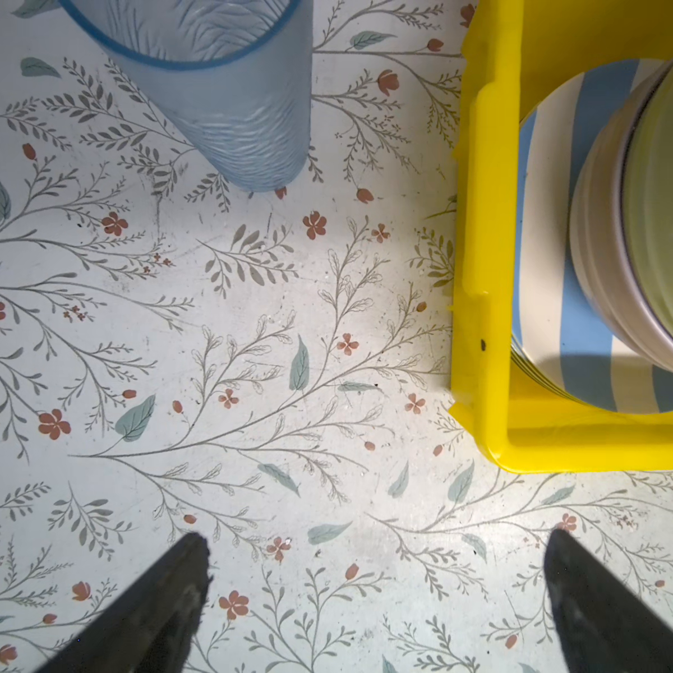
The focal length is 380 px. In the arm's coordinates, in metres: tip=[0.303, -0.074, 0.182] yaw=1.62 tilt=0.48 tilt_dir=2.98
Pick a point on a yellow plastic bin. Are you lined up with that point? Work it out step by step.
Yellow plastic bin: at (587, 440)
Spot straight below the gripper: (343, 415)
Gap right in the picture ≈ 0.117 m
Gap up in the picture ≈ 0.002 m
Picture right, in the arm's axes = (cos(yaw), sin(yaw)) = (cos(1.62), sin(1.62)) = (-0.049, 0.999)
Picture up, in the arm's axes = (-sin(yaw), cos(yaw)) = (-0.999, -0.049)
Move = gap right × picture right + gap up × picture up = 0.117 × (-0.049, 0.999) + 0.002 × (-0.999, -0.049) = (-0.008, 0.117) m
New position = tip + move = (0.303, -0.074) + (-0.008, 0.117) = (0.295, 0.043) m
Distance to move = √((-0.008)² + 0.117²) = 0.117 m
Lined up (within 0.02 m)? 0.117 ≥ 0.02, so no
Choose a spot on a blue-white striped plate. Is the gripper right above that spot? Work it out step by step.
Blue-white striped plate: at (568, 351)
Spot straight below the gripper: (343, 415)
Gap right in the picture ≈ 0.137 m
Gap up in the picture ≈ 0.041 m
Picture right, in the arm's axes = (cos(yaw), sin(yaw)) = (cos(1.62), sin(1.62)) = (-0.049, 0.999)
Picture up, in the arm's axes = (-sin(yaw), cos(yaw)) = (-0.999, -0.049)
Move = gap right × picture right + gap up × picture up = 0.137 × (-0.049, 0.999) + 0.041 × (-0.999, -0.049) = (-0.048, 0.135) m
New position = tip + move = (0.303, -0.074) + (-0.048, 0.135) = (0.255, 0.061) m
Distance to move = √((-0.048)² + 0.135²) = 0.143 m
Lined up (within 0.02 m)? 0.143 ≥ 0.02, so no
